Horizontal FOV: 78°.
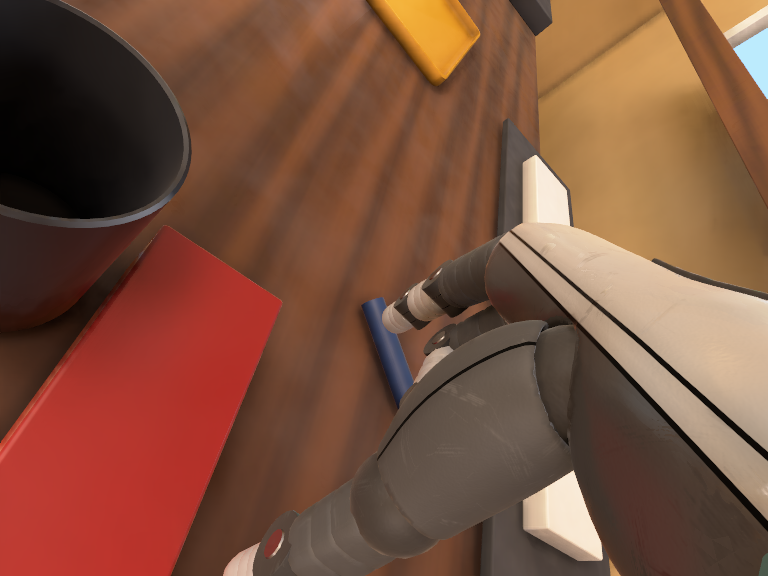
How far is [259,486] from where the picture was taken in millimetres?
224

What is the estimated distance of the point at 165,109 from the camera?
15.7cm

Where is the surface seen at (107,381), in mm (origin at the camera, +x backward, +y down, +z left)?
(-156, 31, 90)

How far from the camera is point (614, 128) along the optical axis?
1.54 meters

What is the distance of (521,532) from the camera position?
0.32 m

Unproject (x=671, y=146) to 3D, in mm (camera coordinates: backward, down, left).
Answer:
(-1309, -389, -790)

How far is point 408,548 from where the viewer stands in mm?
96

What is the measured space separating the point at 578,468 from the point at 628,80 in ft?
6.29

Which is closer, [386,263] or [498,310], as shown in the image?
[498,310]

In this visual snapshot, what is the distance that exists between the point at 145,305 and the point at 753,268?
113.2cm

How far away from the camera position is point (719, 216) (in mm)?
1074

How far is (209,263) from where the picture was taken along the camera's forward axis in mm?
199

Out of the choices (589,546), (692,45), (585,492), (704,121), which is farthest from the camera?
(704,121)

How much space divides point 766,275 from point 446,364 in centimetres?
110.6

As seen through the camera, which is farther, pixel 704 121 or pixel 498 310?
pixel 704 121

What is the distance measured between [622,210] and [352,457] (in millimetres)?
1277

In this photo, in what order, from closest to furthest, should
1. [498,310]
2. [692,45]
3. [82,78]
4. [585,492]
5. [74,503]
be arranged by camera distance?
1. [585,492]
2. [498,310]
3. [74,503]
4. [82,78]
5. [692,45]

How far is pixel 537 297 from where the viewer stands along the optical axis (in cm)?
9.9

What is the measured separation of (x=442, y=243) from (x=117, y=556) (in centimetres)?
33.1

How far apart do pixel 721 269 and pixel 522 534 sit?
0.94 m

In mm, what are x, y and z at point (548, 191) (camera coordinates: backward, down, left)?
(-561, -114, -194)

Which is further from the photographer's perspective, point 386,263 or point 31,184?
point 386,263

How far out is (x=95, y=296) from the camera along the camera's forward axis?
0.21 meters
